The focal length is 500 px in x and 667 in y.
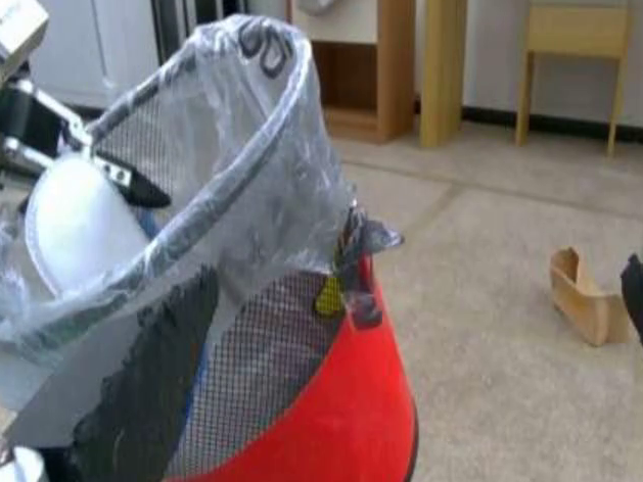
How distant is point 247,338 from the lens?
265mm

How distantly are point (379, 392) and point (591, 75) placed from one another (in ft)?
6.237

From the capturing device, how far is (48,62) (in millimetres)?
2412

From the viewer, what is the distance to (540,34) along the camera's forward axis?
1.722 metres

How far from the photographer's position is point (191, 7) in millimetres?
2728

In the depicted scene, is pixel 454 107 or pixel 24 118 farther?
pixel 454 107

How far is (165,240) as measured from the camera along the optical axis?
0.738 feet

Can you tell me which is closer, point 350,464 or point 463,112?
point 350,464

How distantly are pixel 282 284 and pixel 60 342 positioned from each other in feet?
0.340

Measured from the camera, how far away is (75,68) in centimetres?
233.9

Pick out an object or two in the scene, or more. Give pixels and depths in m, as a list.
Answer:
- bin (321, 471): 0.317 m

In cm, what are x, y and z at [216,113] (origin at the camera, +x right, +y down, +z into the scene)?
(-7.8, -7.2, 39.9)

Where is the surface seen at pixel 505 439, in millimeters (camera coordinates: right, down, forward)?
(252, 204, 643)

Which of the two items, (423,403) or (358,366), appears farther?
(423,403)

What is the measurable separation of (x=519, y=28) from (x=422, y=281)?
134.9 cm

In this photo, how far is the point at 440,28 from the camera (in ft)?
5.865

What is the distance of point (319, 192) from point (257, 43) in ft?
0.405

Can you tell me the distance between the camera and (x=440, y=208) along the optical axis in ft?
4.436
